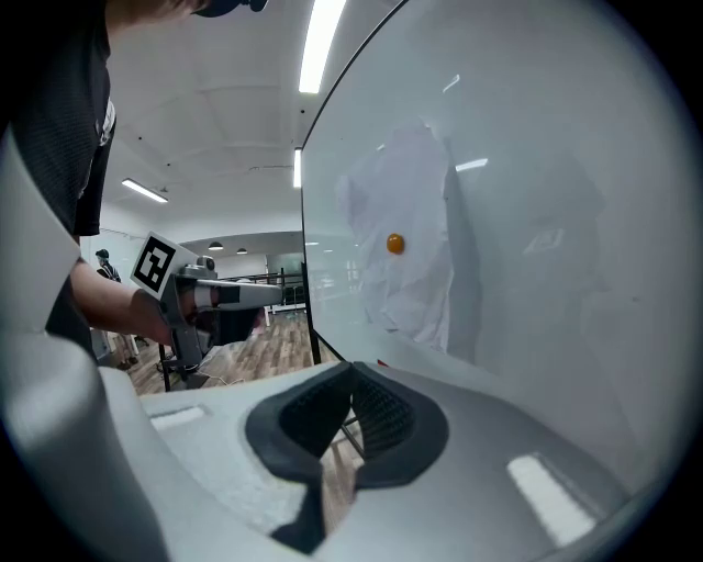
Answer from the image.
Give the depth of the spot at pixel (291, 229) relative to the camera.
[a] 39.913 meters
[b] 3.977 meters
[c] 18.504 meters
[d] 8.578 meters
[b]
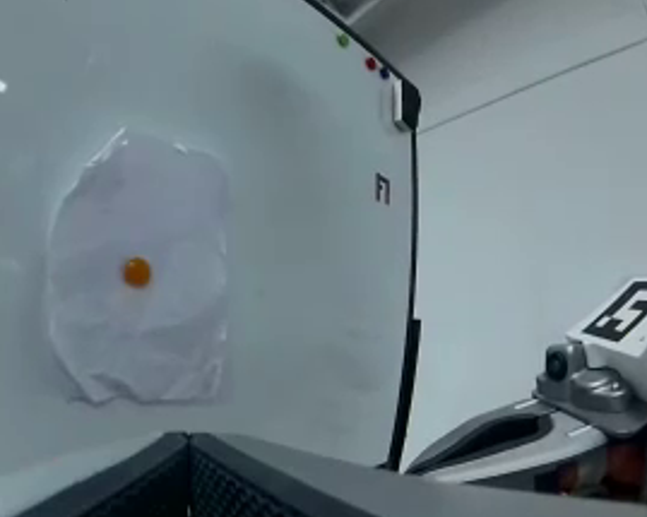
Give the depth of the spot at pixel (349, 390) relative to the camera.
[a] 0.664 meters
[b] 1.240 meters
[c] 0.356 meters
[a]
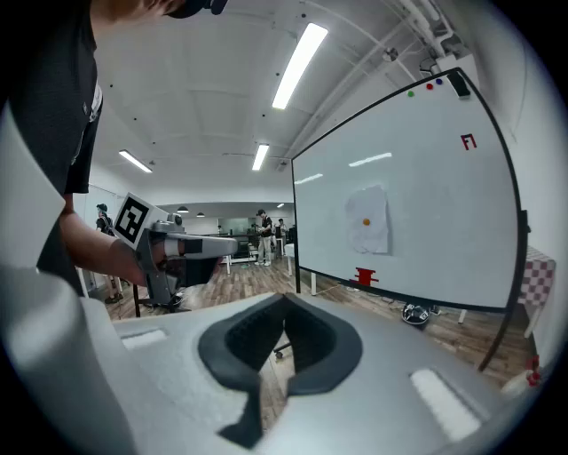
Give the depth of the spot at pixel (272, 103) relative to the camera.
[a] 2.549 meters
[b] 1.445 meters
[b]
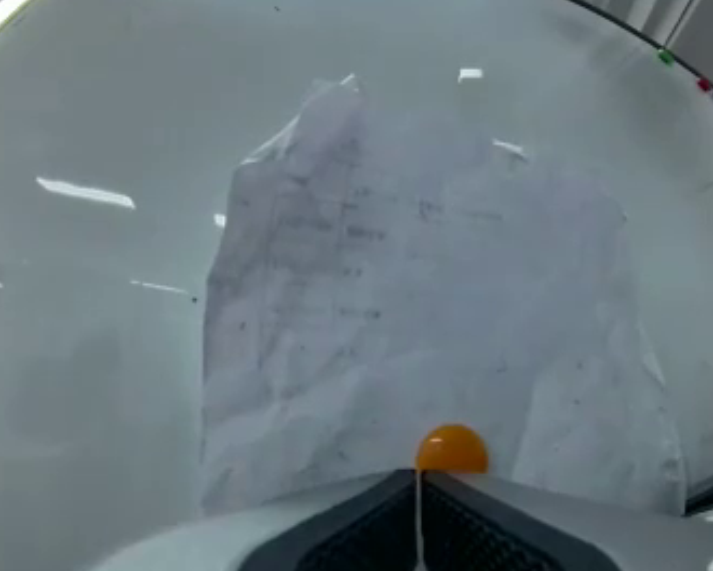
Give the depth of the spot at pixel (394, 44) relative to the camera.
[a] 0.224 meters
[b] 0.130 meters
[a]
